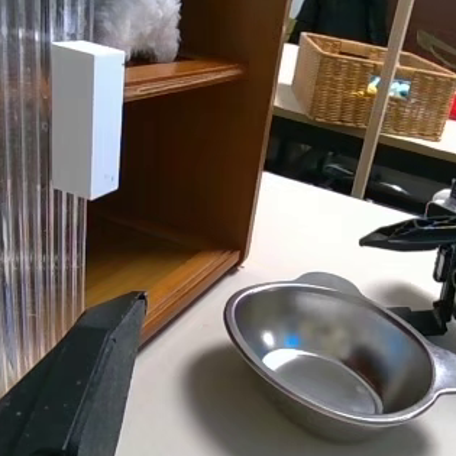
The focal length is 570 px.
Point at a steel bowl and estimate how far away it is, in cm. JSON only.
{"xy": [351, 371], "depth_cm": 39.6}
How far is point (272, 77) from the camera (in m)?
0.39
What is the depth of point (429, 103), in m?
1.02
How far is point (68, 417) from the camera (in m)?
0.07
